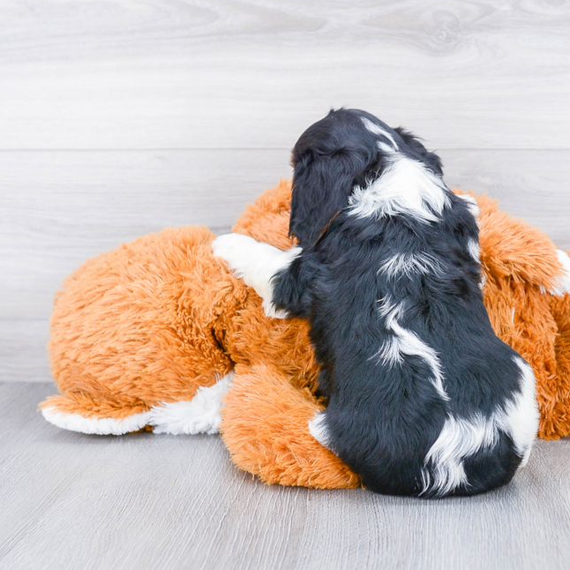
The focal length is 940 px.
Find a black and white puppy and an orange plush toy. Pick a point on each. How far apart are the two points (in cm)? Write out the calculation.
Black and white puppy: at (395, 313), depth ≈ 67.7 cm
Orange plush toy: at (533, 297), depth ≈ 79.9 cm
Difference in the image plane ≈ 11.4 cm
Depth difference = 79.9 - 67.7 = 12.2 cm
Distance = √(difference in the image plane² + depth difference²) = √(11.4² + 12.2²) = 16.7 cm
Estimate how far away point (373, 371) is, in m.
0.667
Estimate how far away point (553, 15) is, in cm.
89.4
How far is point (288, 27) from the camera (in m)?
0.896
